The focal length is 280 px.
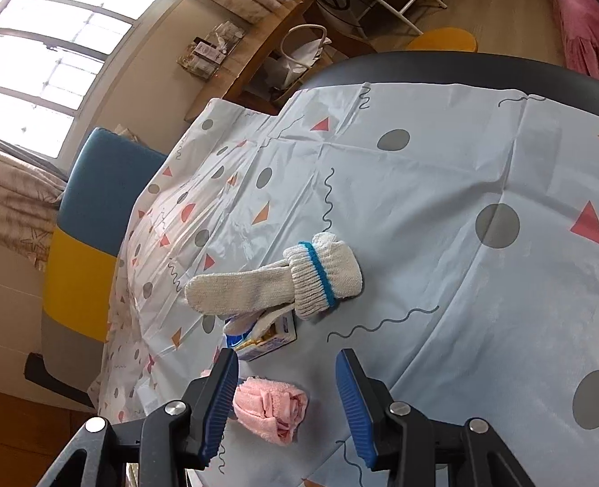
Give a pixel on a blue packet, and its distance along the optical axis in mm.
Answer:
[267, 345], 226 mm

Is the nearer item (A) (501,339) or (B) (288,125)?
(A) (501,339)

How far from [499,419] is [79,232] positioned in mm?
1096

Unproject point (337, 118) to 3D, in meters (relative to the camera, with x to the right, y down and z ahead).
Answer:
(0.044, -0.143, 0.292)

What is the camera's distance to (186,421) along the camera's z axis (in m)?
0.065

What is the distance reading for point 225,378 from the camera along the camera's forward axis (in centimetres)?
9.1

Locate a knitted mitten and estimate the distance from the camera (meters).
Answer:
(278, 284), 0.194 meters

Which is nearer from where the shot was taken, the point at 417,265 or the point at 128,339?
the point at 417,265

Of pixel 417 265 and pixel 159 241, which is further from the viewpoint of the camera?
pixel 159 241

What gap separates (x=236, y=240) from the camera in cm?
35.3

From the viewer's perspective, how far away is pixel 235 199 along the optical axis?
39.4 cm

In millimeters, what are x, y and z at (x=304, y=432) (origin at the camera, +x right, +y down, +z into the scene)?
(6, 147, 182)

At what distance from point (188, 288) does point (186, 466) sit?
0.138 m

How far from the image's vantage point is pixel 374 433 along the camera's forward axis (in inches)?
2.55

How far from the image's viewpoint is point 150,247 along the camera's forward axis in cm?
47.9

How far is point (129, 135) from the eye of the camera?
90.5 centimetres

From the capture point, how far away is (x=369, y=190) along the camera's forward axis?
0.742 ft

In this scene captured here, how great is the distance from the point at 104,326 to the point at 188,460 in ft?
3.646

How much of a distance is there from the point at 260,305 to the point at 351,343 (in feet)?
0.235
